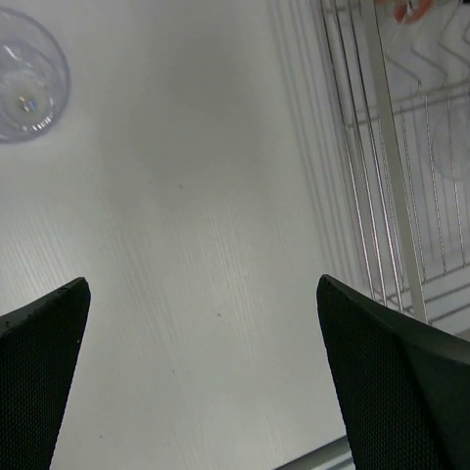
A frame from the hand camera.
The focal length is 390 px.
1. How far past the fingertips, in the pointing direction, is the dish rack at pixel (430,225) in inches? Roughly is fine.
9 inches
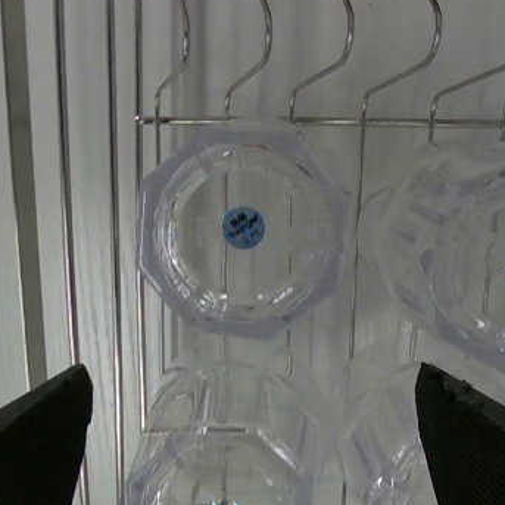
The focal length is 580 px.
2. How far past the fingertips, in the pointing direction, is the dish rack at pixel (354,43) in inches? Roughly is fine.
7 inches
